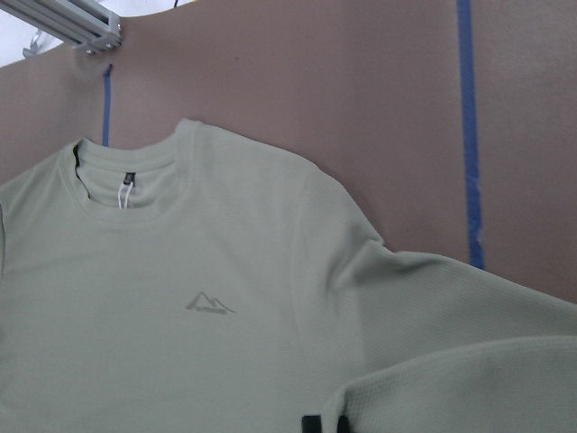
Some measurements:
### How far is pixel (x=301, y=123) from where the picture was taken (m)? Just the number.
0.387

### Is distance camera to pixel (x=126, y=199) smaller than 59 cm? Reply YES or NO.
YES

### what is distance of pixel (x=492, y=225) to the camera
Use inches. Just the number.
12.2

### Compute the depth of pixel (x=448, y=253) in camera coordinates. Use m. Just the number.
0.320

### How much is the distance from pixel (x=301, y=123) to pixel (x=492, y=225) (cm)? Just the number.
18.5

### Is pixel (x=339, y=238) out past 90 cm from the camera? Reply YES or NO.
NO

